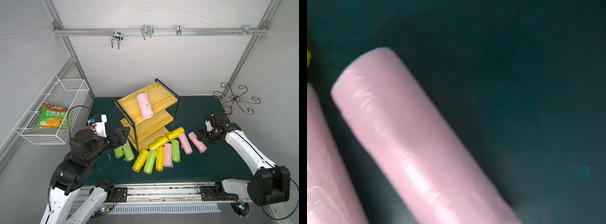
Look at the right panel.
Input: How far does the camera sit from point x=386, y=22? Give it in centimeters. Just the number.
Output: 20
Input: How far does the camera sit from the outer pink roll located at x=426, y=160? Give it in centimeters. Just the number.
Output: 15
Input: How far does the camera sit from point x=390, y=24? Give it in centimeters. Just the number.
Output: 20
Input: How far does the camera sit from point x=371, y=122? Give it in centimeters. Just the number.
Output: 15
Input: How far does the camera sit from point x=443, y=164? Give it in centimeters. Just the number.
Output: 15
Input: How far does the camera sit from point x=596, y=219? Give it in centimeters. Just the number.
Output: 20
